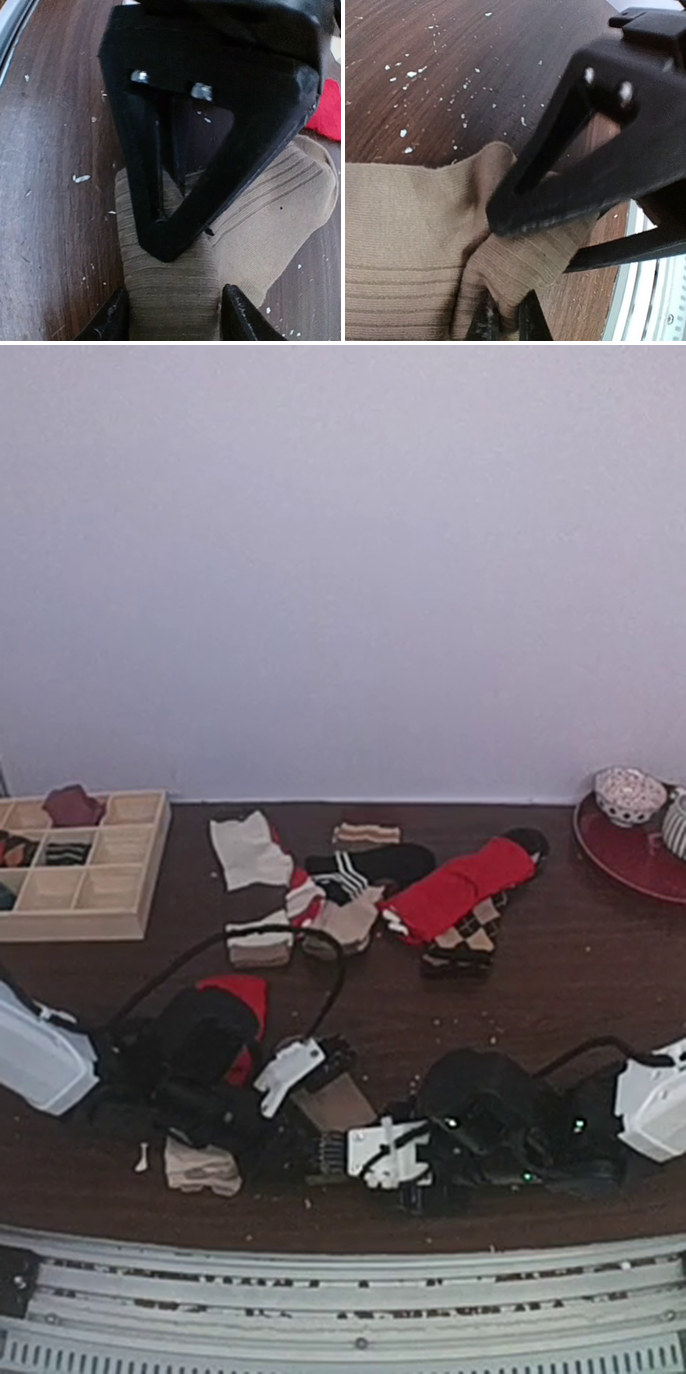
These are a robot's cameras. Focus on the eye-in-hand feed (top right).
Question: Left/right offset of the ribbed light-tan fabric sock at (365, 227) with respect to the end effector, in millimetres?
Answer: Estimate: 60 millimetres left.

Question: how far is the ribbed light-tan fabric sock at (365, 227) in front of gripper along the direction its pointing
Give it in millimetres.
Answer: I'd say 6 millimetres.

